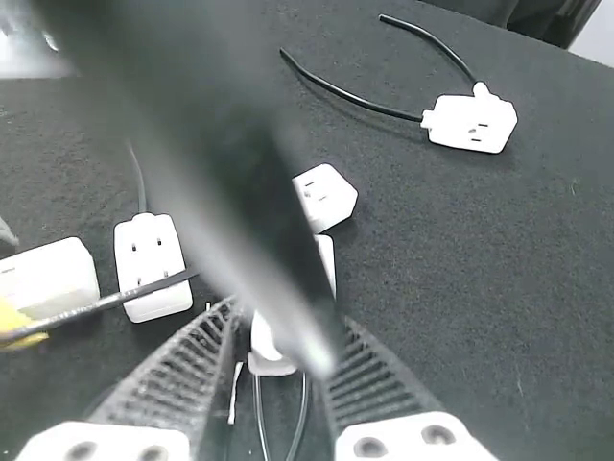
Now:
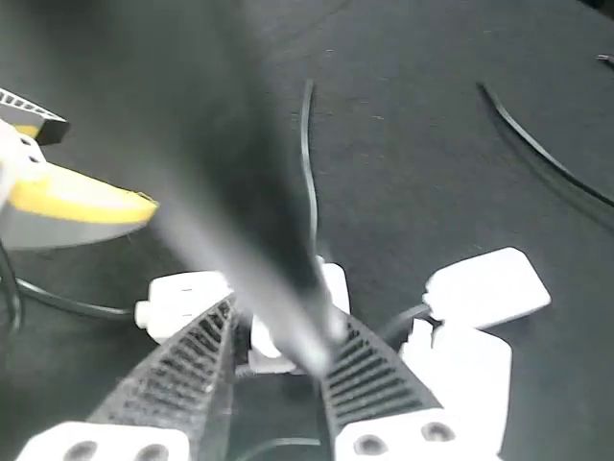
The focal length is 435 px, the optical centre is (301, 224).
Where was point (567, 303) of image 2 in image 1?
[383, 202]
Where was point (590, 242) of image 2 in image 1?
[394, 152]
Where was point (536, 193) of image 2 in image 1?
[343, 125]
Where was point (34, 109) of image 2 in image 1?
out of view
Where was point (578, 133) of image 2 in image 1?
[370, 74]
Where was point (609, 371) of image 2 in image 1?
[429, 245]
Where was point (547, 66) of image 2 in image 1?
[336, 30]
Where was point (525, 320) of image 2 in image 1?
[350, 223]
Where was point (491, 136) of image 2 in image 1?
[298, 89]
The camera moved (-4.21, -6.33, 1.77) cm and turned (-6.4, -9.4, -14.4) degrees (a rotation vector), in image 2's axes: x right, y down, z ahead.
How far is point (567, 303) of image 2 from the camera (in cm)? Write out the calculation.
In image 1: (383, 202)
Lens distortion: small
With the camera's turn undone = (383, 202) rotated by (6.4, 9.4, 14.4) degrees = (470, 183)
Parallax in y = 183 - 303 = -120 px
Pixels from centre = 183 - 224 = -41 px
Depth = (focal length × move down - pixels from centre × move ahead) / parallax = (435 × (-6.33) - (-41) × 1.77) / (-120) = (-2753.55 - (-72.57)) / (-120) = -2680.98 / (-120) = 22.3 cm
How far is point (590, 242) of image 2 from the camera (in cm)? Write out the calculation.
In image 1: (394, 152)
Lens distortion: small
With the camera's turn undone = (394, 152) rotated by (6.4, 9.4, 14.4) degrees = (497, 133)
Parallax in y = 133 - 242 = -109 px
Pixels from centre = 133 - 224 = -91 px
Depth = (focal length × move down - pixels from centre × move ahead) / parallax = (435 × (-6.33) - (-91) × 1.77) / (-109) = (-2753.55 - (-161.07)) / (-109) = -2592.48 / (-109) = 23.8 cm
